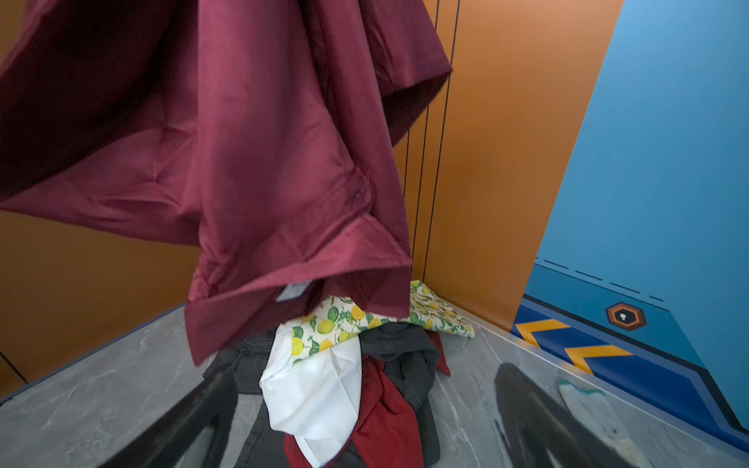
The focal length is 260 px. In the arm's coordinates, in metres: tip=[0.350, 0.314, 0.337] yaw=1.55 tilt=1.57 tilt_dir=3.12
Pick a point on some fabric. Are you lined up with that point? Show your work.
Fabric: pixel (386, 431)
Going straight down, the gripper lands: below the picture
Error right in the picture ≈ 0.028 m
Error up in the picture ≈ 0.129 m
Picture right, in the arm's axes = (cos(yaw), sin(yaw)) = (cos(1.55), sin(1.55)) = (0.021, 1.000)
Picture up, in the arm's axes = (-sin(yaw), cos(yaw)) = (-1.000, 0.021)
Move = error right * picture right + error up * picture up = 0.028 * (0.021, 1.000) + 0.129 * (-1.000, 0.021) = (-0.128, 0.031) m
New position = tip + move = (0.350, 0.314) + (-0.128, 0.031) = (0.222, 0.345) m
Length of the move = sqrt((-0.128)^2 + 0.031^2) = 0.132 m
Lined up (within 0.02 m)? 0.132 >= 0.02, so no
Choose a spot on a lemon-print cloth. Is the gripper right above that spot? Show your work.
Lemon-print cloth: pixel (336, 320)
Going straight down, the gripper lands: below the picture
Error right in the picture ≈ -0.041 m
Error up in the picture ≈ 0.231 m
Picture right, in the arm's axes = (cos(yaw), sin(yaw)) = (cos(1.55), sin(1.55)) = (0.021, 1.000)
Picture up, in the arm's axes = (-sin(yaw), cos(yaw)) = (-1.000, 0.021)
Move = error right * picture right + error up * picture up = -0.041 * (0.021, 1.000) + 0.231 * (-1.000, 0.021) = (-0.232, -0.036) m
New position = tip + move = (0.350, 0.314) + (-0.232, -0.036) = (0.118, 0.278) m
Length of the move = sqrt((-0.232)^2 + (-0.036)^2) = 0.235 m
Lined up (within 0.02 m)? 0.235 >= 0.02, so no
